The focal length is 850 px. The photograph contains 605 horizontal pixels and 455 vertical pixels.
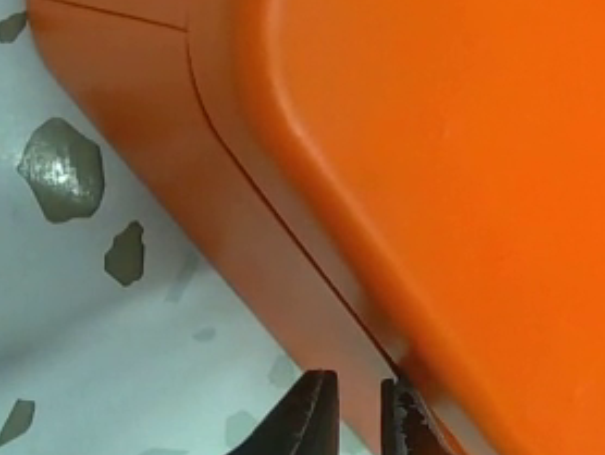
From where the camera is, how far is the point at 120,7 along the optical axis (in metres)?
0.113

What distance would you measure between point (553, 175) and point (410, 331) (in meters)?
0.031

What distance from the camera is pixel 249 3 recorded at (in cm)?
9.2

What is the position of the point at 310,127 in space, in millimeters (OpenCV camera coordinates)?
(1, -11, 97)

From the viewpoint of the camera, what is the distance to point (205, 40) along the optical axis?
9.7 centimetres

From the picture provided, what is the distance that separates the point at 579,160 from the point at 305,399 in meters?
0.054

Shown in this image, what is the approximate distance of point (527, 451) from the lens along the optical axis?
13.0cm

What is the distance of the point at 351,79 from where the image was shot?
9.8 centimetres

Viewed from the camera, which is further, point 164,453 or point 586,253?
point 164,453

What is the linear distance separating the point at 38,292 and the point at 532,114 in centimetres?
9.4

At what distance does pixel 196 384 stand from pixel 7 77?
0.249ft

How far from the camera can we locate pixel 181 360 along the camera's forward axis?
7.17 inches

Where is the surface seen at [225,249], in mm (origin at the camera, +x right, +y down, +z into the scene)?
(-14, 4, 158)

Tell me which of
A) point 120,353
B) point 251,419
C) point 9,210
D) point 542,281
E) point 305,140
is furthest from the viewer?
point 251,419

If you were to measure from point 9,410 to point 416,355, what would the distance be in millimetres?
83

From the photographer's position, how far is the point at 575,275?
0.419 ft

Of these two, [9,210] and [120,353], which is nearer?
[9,210]

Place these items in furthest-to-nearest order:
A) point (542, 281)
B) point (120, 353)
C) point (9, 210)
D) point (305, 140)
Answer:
point (120, 353) > point (9, 210) > point (542, 281) > point (305, 140)

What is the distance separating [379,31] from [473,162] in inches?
0.91

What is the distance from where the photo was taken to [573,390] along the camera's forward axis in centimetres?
13.3

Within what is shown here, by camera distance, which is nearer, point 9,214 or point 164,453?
point 9,214

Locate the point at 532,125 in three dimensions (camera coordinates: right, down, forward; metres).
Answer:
(0.032, -0.014, 0.116)

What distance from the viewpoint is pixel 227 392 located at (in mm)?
192
